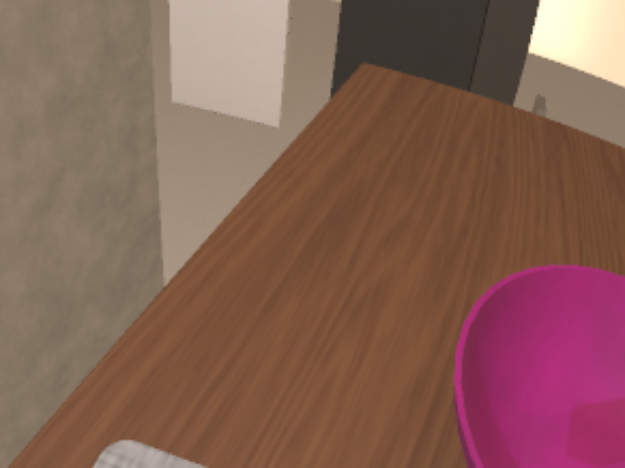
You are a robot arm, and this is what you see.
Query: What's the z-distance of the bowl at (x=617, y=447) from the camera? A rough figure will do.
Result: roughly 26 centimetres
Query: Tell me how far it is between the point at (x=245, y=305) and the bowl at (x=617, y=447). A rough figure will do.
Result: roughly 23 centimetres
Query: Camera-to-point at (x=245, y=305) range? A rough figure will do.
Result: roughly 31 centimetres
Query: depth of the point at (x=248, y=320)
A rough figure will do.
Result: roughly 30 centimetres
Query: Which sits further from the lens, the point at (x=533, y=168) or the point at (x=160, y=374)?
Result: the point at (x=533, y=168)
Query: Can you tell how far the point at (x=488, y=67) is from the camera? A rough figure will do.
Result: roughly 166 centimetres
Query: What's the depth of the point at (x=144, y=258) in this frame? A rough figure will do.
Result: roughly 92 centimetres
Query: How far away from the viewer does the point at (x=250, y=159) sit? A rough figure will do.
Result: roughly 219 centimetres
